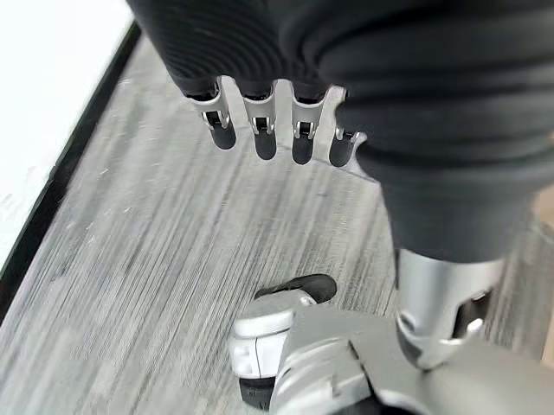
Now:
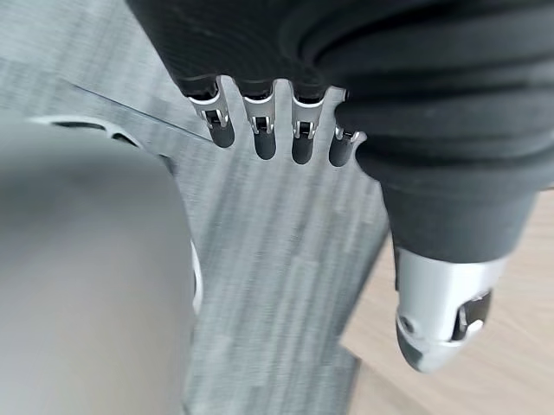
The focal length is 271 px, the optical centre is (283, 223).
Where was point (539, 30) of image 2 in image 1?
on the gripper
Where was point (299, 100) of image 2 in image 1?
on the gripper
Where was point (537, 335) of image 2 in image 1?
out of view
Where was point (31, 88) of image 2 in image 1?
hidden
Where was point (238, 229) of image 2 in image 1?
[373, 268]
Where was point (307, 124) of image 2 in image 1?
on the gripper
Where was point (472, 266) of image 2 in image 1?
on the gripper
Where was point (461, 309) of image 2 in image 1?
on the gripper
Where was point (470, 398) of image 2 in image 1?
out of view
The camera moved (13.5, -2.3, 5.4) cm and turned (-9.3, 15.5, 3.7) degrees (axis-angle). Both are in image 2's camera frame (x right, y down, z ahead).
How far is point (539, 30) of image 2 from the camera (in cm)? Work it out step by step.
Match in image 1: it moves with the camera, so can't triangulate
Estimated depth: about 3.5 cm
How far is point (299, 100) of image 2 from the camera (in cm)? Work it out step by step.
Match in image 1: it moves with the camera, so can't triangulate
Estimated depth: about 13.3 cm
